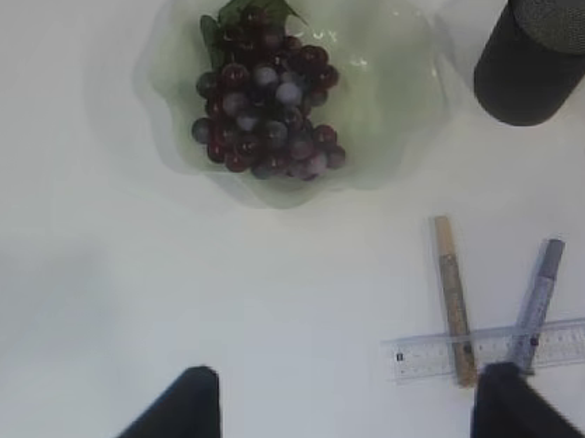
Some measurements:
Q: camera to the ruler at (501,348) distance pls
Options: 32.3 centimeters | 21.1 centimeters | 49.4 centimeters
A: 49.4 centimeters
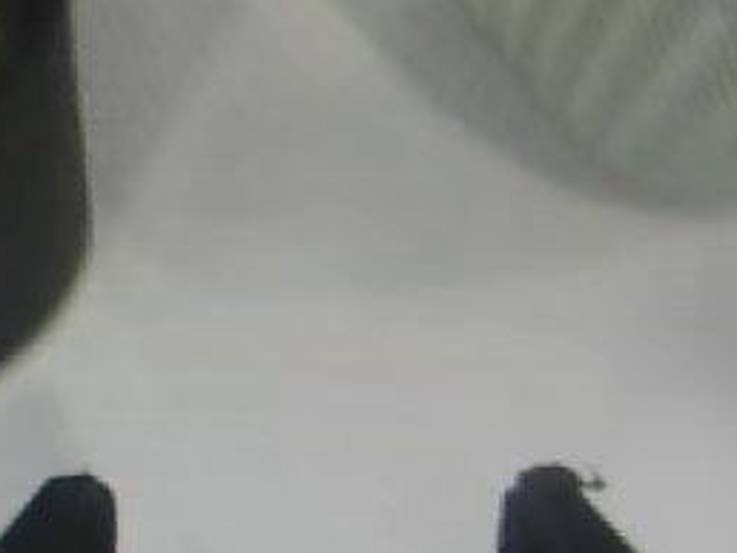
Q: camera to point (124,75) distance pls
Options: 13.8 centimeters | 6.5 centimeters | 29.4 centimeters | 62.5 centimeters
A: 29.4 centimeters
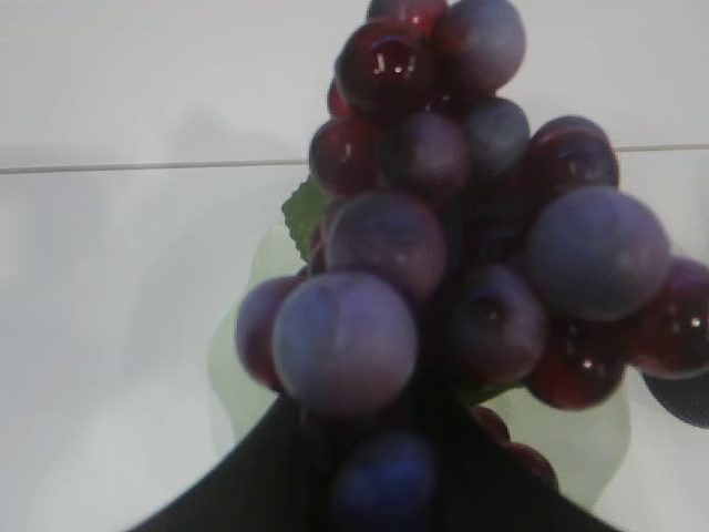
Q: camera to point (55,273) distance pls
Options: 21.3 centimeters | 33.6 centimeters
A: 33.6 centimeters
